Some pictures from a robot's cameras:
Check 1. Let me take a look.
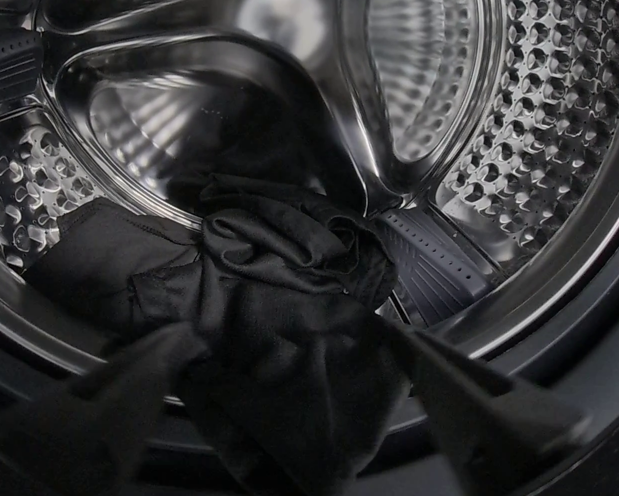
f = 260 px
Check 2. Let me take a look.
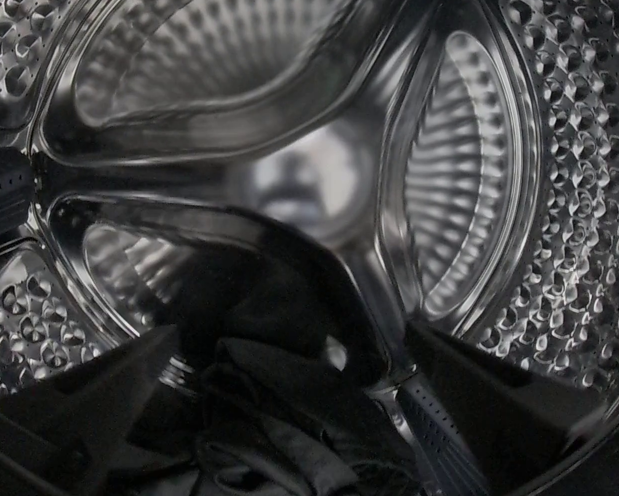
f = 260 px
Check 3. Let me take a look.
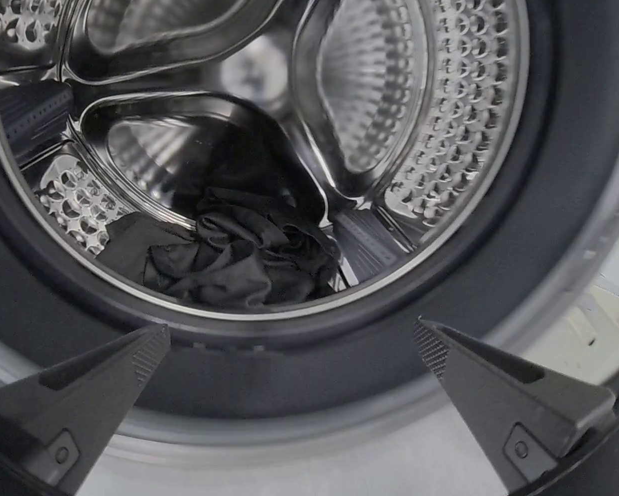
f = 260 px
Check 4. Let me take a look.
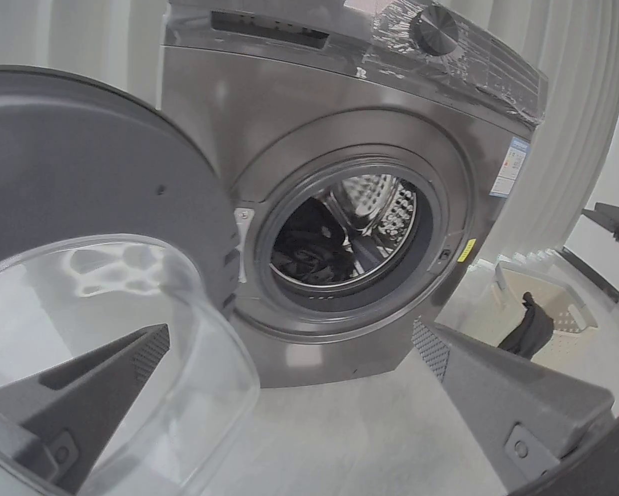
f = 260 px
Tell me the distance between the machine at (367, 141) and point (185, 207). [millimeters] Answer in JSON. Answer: {"answer_mm": 230}
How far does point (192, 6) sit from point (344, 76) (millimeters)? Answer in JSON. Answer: {"answer_mm": 171}
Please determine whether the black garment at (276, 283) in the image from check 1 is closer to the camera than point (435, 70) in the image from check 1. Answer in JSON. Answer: {"answer": true}
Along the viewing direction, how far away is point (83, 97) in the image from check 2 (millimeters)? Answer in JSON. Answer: {"answer_mm": 149}
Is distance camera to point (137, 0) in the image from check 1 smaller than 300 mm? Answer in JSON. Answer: {"answer": true}
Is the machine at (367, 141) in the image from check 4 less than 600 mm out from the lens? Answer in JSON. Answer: {"answer": true}
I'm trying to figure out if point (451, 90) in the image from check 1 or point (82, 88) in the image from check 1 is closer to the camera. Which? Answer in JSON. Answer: {"answer": "point (82, 88) in the image from check 1"}
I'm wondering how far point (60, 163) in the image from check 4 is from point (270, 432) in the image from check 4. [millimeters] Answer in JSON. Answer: {"answer_mm": 681}
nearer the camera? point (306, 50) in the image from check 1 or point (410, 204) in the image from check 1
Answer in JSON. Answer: {"answer": "point (306, 50) in the image from check 1"}
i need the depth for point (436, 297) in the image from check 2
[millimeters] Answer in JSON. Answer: {"answer_mm": 258}
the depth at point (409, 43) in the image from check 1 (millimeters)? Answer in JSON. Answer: {"answer_mm": 205}
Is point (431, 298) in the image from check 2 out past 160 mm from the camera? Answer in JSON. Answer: {"answer": true}
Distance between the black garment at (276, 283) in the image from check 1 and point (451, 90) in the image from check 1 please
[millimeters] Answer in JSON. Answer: {"answer_mm": 300}
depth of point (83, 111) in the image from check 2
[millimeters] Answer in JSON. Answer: {"answer_mm": 153}
